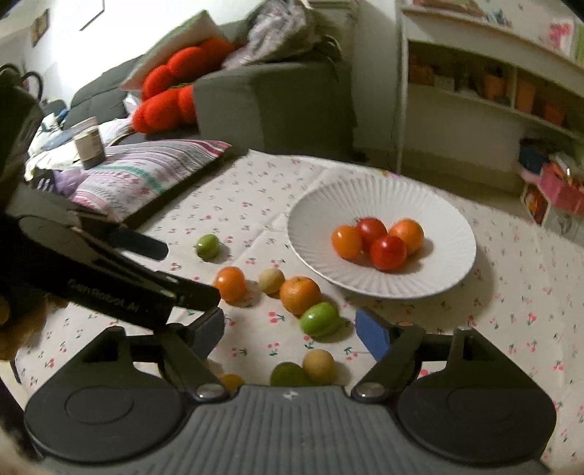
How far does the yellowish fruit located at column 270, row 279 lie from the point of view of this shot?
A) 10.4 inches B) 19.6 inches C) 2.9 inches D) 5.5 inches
A) 10.4 inches
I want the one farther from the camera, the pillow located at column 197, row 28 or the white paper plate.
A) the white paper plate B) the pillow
B) the pillow
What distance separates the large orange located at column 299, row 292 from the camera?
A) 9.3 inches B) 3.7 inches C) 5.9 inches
A) 9.3 inches
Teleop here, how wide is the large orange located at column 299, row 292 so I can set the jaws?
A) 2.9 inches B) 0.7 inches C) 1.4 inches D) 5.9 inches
C) 1.4 inches
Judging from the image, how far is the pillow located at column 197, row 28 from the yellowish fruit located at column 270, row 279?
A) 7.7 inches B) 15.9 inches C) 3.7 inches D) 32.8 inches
D) 32.8 inches
